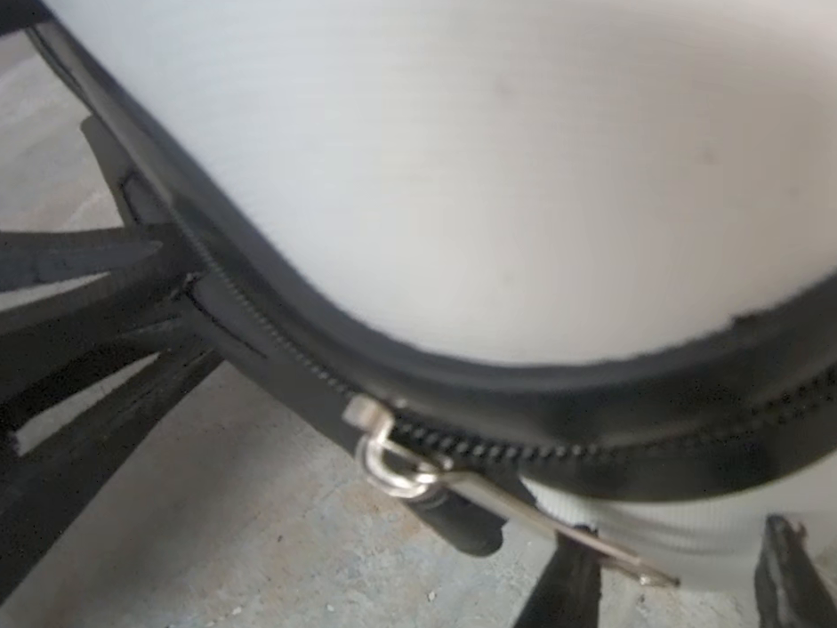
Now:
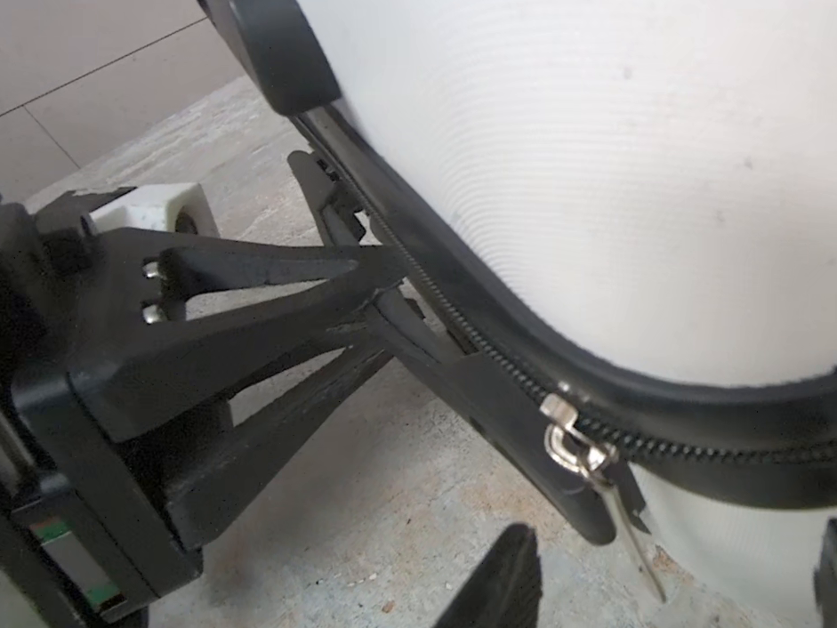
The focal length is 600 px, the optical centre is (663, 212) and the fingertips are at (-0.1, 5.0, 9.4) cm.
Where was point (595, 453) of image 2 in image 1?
[424, 470]
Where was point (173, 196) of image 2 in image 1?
out of view
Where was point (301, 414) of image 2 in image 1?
[98, 442]
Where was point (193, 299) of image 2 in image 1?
out of view
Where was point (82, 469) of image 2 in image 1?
out of view
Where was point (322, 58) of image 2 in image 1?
out of view
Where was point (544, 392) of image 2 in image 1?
[351, 393]
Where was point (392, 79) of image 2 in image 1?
out of view
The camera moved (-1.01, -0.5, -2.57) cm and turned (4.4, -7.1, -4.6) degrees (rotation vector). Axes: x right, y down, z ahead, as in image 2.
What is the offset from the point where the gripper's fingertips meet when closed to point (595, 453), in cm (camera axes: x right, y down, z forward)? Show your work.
Same point in image 1: (424, 470)
Lens distortion: small
Without the rotation = (424, 470) rotated by (-4.4, 7.1, 4.6) degrees = (479, 497)
Disparity in x = 479 - 595 = -116 px
Pixels from centre = 479 - 663 = -184 px
Depth = (focal length * move right - pixels from centre * move ahead) / disparity = (600 * (-1.01) - (-184) * (-2.57)) / (-116) = (-606 - 472.88) / (-116) = -1078.88 / (-116) = 9.3 cm
Right of the camera ≈ -1.0 cm
Down from the camera ≈ 3.5 cm
Offset = (right, down, depth) - fingertips = (-1.0, 3.5, 9.3) - (-0.1, 5.0, 9.4) = (-0.9, -1.5, -0.1) cm
Between the fingers? maybe
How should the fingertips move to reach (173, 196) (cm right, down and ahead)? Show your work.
Same point in image 1: out of view, so can't triangulate
Depth by eye ≈ 24.2 cm
Right of the camera = (x - centre x) * depth / focal length = (173 - 663) * 24.2 / 600 = -19.8 cm
Down from the camera = (y - centre y) * depth / focal length = (196 - 212) * 24.2 / 600 = -0.6 cm
Offset = (right, down, depth) - fingertips = (-19.8, -0.6, 24.2) - (-0.1, 5.0, 9.4) = (-19.7, -5.6, 14.8) cm
Between the fingers? no
